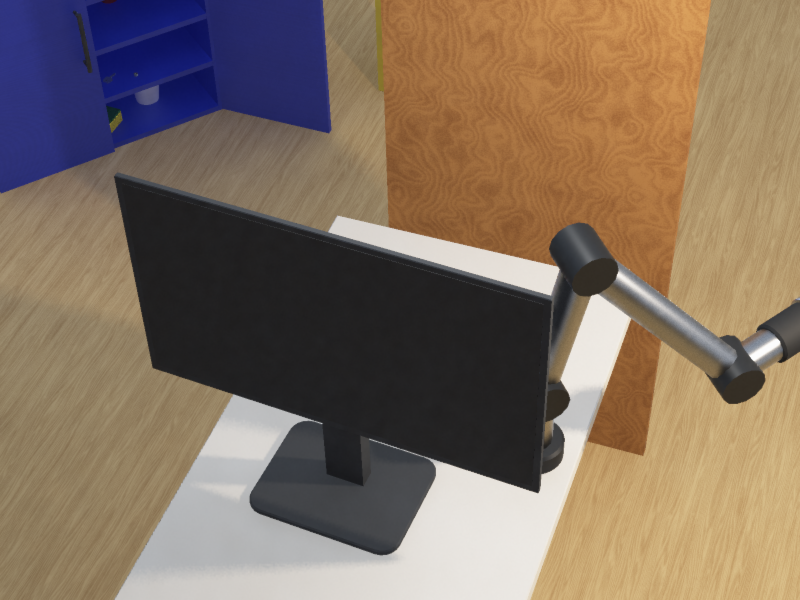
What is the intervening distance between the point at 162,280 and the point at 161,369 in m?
0.182

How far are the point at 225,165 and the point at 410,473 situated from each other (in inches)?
67.72

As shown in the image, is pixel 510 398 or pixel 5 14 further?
pixel 5 14

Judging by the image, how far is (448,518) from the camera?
6.729 ft

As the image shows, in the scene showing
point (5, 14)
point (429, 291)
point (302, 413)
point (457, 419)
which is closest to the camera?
point (429, 291)

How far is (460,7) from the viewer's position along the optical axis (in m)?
2.425

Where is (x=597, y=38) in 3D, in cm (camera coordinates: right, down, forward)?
(30.6, -40.5, 237.5)

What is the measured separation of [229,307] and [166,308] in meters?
0.104

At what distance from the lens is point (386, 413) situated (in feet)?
6.334

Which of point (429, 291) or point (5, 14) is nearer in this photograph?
point (429, 291)

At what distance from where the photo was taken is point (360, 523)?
203.6 centimetres

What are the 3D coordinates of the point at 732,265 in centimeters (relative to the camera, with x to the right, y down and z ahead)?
(73.4, -7.6, 338.6)

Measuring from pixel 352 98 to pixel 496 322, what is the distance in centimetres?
218.1

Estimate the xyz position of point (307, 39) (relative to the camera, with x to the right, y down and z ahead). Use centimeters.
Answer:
(-21.4, -60.4, 355.4)

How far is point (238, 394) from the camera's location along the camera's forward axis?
2.037m

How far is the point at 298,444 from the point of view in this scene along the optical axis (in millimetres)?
2134

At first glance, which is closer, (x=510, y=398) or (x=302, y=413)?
(x=510, y=398)

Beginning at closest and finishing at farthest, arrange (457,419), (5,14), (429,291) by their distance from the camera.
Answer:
(429,291) → (457,419) → (5,14)

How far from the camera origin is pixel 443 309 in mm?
1753

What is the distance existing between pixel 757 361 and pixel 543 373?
1.326ft

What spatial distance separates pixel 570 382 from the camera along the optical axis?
2.217m

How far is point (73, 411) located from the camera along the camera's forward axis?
123.08 inches

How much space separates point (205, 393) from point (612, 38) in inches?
48.30
